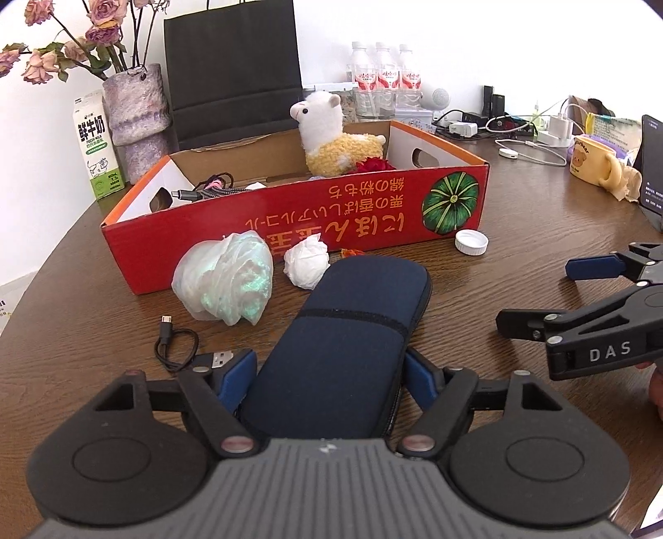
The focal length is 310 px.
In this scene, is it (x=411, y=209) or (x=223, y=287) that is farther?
(x=411, y=209)

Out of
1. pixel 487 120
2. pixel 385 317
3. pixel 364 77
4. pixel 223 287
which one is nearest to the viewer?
pixel 385 317

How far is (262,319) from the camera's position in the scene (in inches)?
8.15

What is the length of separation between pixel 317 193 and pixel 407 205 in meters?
0.075

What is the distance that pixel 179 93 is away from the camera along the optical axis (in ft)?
1.490

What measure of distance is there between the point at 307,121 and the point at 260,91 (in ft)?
0.800

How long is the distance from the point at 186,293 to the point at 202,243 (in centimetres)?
3.9

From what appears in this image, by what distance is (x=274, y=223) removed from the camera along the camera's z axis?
0.224m

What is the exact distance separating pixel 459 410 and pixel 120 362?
21.5cm

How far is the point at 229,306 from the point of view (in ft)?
0.578

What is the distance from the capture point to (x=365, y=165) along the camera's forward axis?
0.353 m

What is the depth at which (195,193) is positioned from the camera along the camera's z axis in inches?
11.11

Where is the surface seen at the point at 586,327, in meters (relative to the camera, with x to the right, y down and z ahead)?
(0.119, 0.023, 0.105)

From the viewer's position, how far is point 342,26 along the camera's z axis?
0.539m

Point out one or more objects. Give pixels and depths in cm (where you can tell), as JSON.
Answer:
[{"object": "black USB cable", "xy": [178, 344]}, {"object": "black paper bag", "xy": [232, 71], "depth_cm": 46.3}, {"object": "tissue ball", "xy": [307, 263], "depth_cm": 21.9}, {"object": "crumpled plastic bag", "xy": [226, 282], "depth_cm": 17.3}, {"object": "dark blue zip case", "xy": [348, 332], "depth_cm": 14.5}, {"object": "plush alpaca", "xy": [332, 137], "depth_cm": 36.0}]

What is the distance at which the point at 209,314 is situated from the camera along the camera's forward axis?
0.644 feet

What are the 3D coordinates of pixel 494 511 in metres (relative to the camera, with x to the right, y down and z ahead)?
(0.028, 0.040, 0.036)

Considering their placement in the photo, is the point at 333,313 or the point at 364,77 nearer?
the point at 333,313
